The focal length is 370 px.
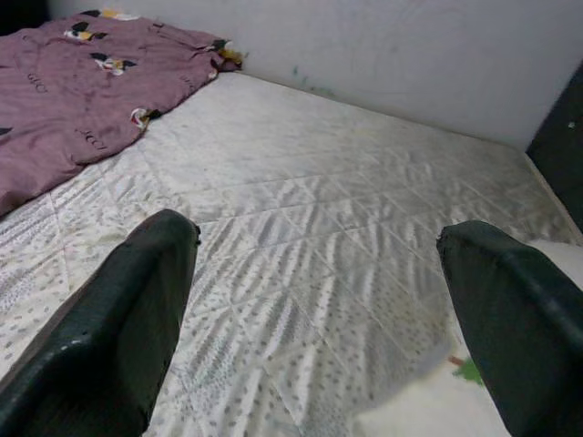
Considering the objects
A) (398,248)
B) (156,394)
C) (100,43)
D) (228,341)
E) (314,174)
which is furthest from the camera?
(100,43)

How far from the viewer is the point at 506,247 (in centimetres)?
7.8

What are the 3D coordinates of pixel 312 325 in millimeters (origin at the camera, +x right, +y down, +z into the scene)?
(34, 160, 544)

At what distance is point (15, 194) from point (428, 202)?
0.828 m

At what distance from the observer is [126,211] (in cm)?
66.6

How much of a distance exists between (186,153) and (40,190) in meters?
0.298

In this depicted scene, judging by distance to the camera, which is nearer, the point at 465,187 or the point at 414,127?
the point at 465,187

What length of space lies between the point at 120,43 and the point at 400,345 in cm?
123.2

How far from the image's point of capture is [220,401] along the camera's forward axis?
1.428 ft

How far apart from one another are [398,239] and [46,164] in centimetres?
69.4

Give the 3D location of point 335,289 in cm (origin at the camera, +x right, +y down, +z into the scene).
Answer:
(7.5, 12.1, 60.9)

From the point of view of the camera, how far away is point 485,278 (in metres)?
0.081

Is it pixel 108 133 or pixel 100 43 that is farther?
pixel 100 43

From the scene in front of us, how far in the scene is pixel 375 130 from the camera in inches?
45.72

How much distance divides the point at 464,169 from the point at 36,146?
3.432 ft

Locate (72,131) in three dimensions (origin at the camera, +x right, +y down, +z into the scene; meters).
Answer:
(-0.465, -0.182, 0.796)

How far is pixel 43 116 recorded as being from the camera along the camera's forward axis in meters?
0.825

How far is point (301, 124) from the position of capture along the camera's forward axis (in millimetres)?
1098

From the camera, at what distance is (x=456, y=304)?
0.097 metres

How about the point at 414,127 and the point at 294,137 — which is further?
the point at 414,127

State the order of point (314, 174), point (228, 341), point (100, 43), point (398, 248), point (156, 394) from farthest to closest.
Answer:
point (100, 43) → point (314, 174) → point (398, 248) → point (228, 341) → point (156, 394)

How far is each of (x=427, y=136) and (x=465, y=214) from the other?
417 mm

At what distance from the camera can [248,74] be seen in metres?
1.355
